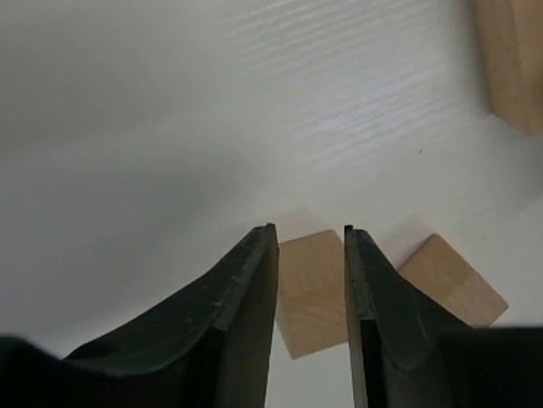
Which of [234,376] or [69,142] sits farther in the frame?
[69,142]

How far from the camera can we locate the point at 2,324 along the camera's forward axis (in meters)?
0.203

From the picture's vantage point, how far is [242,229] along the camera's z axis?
210mm

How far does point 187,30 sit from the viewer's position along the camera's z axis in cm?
17.2

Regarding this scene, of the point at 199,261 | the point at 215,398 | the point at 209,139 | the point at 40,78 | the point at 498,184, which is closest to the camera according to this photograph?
the point at 215,398

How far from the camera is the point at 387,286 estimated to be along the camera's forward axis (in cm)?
9.9

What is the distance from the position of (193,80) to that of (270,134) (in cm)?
3.2

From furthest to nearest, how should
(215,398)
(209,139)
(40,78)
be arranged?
(209,139) > (40,78) > (215,398)

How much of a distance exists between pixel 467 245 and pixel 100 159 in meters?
0.153

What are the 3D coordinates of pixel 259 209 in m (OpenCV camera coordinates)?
(-0.004, 0.002, 0.208)

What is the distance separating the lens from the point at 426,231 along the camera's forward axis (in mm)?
233

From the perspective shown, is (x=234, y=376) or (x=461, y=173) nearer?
(x=234, y=376)

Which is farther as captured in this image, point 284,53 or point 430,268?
point 430,268

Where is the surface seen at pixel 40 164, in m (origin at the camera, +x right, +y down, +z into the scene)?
(-0.069, -0.012, 0.180)

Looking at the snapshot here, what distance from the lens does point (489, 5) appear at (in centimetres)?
18.1

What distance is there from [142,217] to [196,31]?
6.4 centimetres

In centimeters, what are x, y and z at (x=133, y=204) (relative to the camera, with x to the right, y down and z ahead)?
(-4.5, 0.0, 19.4)

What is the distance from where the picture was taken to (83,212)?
191mm

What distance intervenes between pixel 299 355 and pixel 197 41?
111 millimetres

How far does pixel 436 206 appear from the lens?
229 mm

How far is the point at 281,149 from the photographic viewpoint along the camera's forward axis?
0.651 ft

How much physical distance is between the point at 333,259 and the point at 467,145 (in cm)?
7.0
